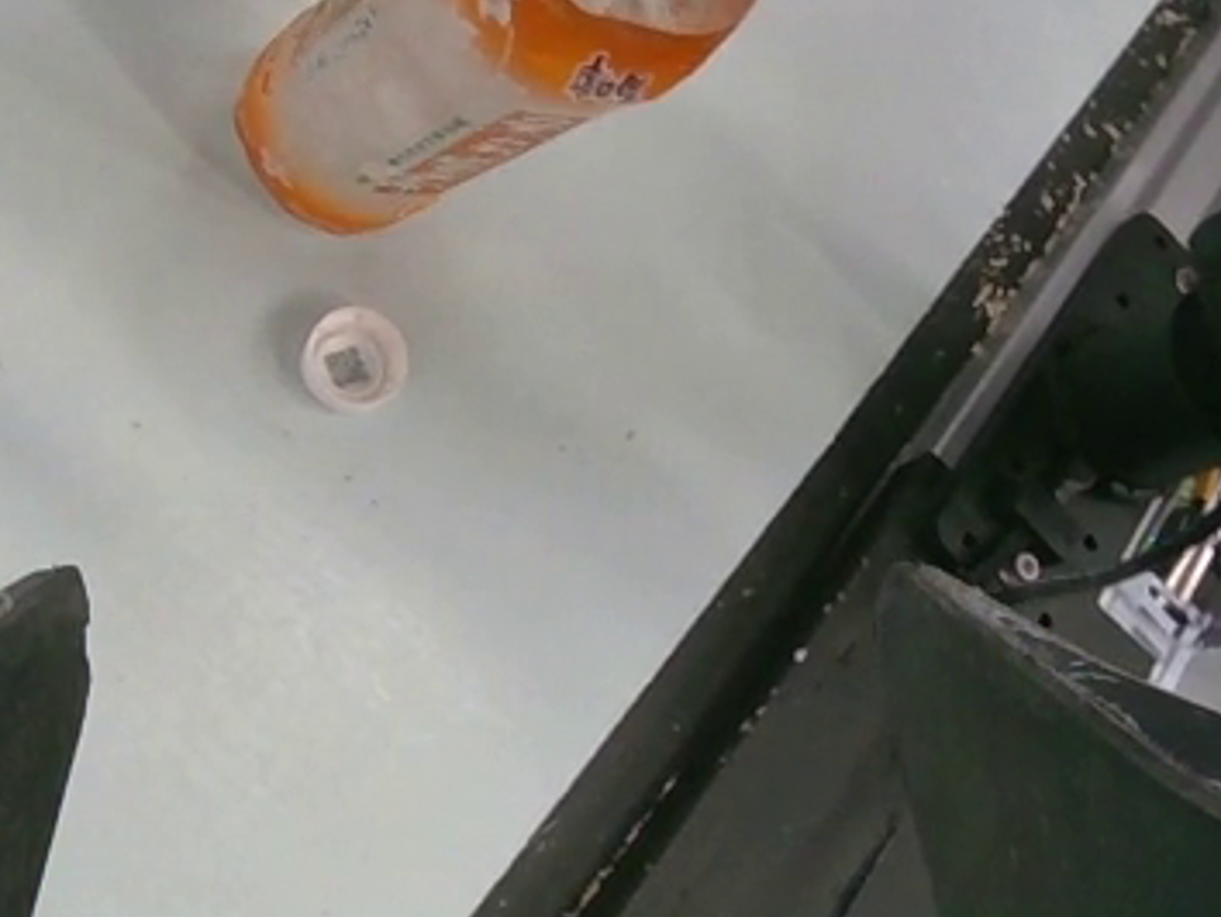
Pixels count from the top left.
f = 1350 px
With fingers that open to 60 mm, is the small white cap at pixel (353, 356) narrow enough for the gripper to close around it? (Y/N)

Y

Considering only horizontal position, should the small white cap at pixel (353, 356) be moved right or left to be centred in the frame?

right

